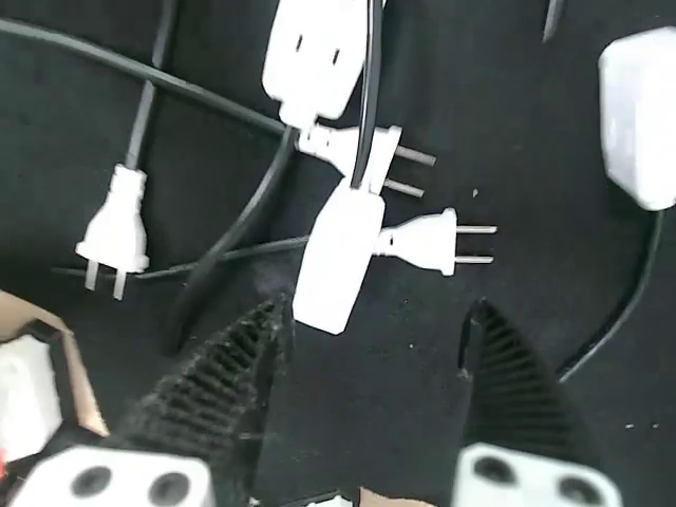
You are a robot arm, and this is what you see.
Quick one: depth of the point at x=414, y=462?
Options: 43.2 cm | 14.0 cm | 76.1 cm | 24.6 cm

24.6 cm

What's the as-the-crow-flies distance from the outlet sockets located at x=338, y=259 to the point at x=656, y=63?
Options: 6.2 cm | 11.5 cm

11.5 cm

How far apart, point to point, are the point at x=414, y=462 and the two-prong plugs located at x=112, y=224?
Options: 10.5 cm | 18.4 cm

18.4 cm

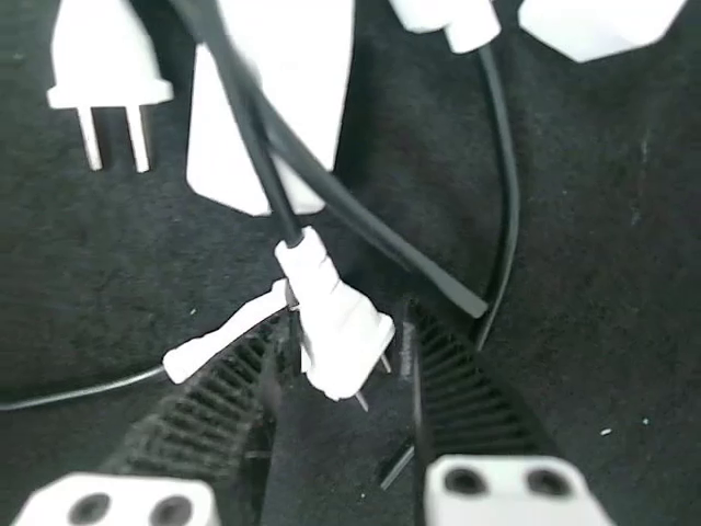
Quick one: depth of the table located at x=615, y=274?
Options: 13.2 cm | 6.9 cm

13.2 cm

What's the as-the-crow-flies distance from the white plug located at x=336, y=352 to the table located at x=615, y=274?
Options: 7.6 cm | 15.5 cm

7.6 cm

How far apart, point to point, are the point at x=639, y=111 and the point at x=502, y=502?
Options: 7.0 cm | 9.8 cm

9.8 cm

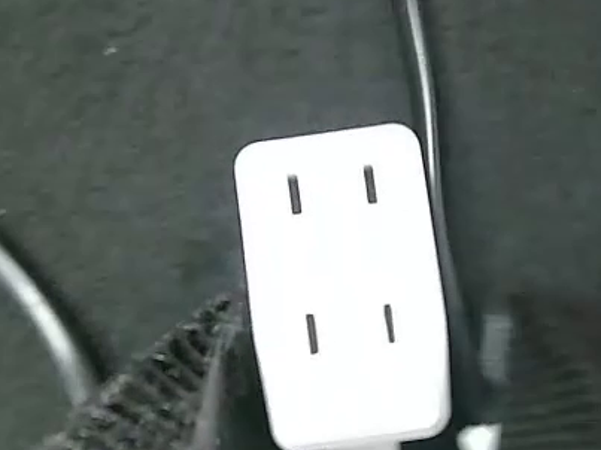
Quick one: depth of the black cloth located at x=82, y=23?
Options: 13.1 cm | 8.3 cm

13.1 cm

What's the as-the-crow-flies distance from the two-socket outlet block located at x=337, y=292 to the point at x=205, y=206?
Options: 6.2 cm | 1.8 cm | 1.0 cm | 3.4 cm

3.4 cm

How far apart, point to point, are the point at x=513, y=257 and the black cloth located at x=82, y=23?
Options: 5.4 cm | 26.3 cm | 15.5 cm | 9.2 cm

9.2 cm

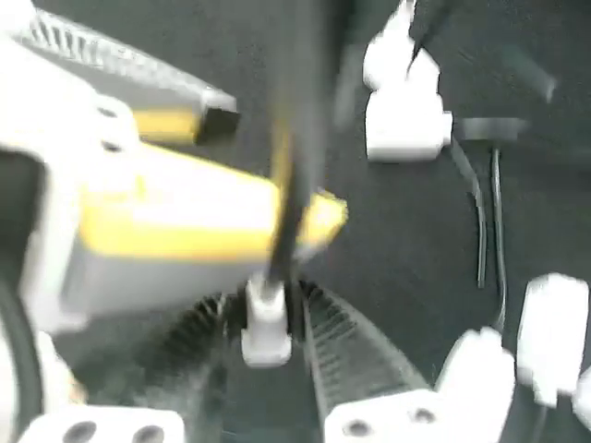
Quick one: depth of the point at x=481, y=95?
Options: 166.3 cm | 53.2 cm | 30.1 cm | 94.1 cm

30.1 cm

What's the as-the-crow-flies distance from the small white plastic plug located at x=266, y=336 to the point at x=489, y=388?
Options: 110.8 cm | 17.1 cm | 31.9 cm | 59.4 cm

17.1 cm

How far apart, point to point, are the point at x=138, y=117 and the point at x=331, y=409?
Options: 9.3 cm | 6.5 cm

9.3 cm

